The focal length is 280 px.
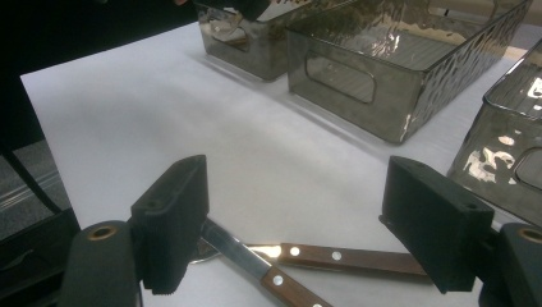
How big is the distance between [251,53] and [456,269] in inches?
12.95

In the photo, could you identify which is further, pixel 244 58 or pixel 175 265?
pixel 244 58

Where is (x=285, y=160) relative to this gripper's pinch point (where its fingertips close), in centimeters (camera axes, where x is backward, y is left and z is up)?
(-14.5, -0.5, 0.0)

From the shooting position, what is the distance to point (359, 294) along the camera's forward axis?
169 millimetres

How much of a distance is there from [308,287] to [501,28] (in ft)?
1.072

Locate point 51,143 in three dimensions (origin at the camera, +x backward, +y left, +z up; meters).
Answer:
(-0.302, 0.240, 0.011)

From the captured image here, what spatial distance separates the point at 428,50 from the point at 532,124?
273 mm

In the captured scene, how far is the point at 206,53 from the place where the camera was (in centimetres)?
43.8

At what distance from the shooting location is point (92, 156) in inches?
11.09

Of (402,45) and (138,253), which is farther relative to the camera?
(402,45)

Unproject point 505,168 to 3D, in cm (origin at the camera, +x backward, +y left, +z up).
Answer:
(-18.5, -15.7, -1.0)

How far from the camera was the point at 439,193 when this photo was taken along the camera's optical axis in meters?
0.075

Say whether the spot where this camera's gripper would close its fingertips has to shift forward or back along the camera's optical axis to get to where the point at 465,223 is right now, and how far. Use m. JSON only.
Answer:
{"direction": "back", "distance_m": 0.045}

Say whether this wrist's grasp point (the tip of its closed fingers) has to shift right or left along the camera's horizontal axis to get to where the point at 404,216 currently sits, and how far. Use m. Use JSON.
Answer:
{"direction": "right", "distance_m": 0.035}

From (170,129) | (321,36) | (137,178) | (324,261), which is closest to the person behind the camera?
(324,261)

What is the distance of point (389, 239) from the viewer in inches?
7.64

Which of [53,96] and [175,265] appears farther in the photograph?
[53,96]

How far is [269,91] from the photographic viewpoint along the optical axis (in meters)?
0.345

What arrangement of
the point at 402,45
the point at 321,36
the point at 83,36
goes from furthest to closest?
the point at 83,36, the point at 402,45, the point at 321,36

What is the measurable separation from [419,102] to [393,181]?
0.551 feet

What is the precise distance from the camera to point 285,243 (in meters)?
0.187

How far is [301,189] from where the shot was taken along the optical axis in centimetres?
23.1

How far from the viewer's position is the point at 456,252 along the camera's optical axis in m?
0.070

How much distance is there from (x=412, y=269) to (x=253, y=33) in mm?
285

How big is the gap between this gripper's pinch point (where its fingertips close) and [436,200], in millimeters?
52

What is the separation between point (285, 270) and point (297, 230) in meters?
0.031

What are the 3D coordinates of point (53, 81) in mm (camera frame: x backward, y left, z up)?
(-407, 321, 107)
